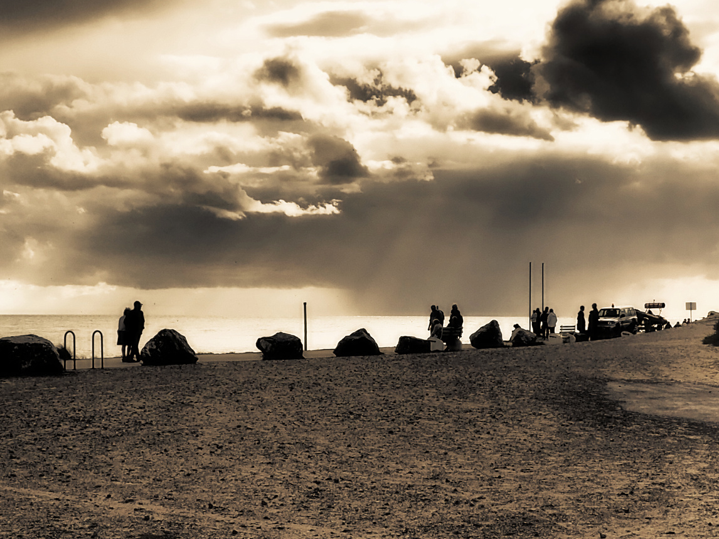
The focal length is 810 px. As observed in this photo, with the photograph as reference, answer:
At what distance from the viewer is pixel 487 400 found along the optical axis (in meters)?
14.6

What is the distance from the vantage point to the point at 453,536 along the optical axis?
6.65 meters

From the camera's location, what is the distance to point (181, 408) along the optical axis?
13.4 metres

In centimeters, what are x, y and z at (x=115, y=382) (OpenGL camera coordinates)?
(-513, -239, -1693)

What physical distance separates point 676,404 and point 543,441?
4.41 m

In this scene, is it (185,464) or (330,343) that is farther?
(330,343)

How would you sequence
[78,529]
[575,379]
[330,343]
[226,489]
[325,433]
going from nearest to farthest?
[78,529]
[226,489]
[325,433]
[575,379]
[330,343]

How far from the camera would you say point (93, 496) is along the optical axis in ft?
26.2

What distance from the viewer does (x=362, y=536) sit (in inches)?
262

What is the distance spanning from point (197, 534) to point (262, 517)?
776mm

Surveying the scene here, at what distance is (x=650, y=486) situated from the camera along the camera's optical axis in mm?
8349

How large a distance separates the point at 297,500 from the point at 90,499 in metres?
2.04

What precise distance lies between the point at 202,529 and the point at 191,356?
1568 centimetres

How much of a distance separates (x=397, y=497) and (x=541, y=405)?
261 inches

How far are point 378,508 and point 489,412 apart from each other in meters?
6.06

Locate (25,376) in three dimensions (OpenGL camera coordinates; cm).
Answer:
(-754, -243, -1815)

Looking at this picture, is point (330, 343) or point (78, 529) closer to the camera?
point (78, 529)

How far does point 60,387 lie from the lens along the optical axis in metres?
16.1

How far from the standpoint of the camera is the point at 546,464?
9622mm

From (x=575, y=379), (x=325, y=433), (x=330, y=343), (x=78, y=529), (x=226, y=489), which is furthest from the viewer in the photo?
(x=330, y=343)

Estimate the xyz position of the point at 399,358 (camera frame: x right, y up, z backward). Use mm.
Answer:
(1174, -2583, -23341)

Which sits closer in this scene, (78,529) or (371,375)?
(78,529)

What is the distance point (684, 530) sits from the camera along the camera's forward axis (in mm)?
6667
